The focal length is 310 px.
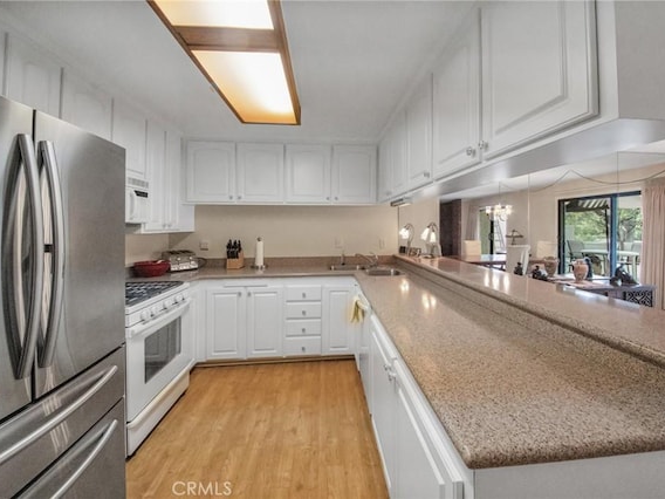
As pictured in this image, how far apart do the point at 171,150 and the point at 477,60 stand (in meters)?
2.75

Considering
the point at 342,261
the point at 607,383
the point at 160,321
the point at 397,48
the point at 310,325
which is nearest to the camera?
the point at 607,383

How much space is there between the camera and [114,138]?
217 centimetres

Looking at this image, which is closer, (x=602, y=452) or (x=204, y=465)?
(x=602, y=452)

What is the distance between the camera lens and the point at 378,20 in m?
1.41

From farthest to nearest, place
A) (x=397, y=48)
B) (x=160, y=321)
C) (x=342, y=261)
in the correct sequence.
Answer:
1. (x=342, y=261)
2. (x=160, y=321)
3. (x=397, y=48)

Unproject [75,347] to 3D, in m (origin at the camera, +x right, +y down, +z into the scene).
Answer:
(-0.88, 0.34, 1.07)

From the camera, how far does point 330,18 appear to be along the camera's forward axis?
55.1 inches

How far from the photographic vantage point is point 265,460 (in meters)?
1.77

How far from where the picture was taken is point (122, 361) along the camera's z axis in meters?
1.38

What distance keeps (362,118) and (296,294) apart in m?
1.75

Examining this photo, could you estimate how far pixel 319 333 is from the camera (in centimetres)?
308

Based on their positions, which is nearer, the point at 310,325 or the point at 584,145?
the point at 584,145

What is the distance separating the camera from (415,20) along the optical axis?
4.56 feet

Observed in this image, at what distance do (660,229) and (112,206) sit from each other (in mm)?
3485

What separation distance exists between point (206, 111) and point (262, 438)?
8.16 feet

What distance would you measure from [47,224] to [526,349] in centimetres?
160

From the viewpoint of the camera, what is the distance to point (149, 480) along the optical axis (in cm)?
165

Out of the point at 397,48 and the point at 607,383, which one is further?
the point at 397,48

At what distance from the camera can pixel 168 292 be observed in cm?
231

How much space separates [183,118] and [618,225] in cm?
365

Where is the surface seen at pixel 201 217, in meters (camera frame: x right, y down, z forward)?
(-1.50, -0.37, 3.56)

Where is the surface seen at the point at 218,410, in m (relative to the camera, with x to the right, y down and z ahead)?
(-0.84, 1.20, 2.29)
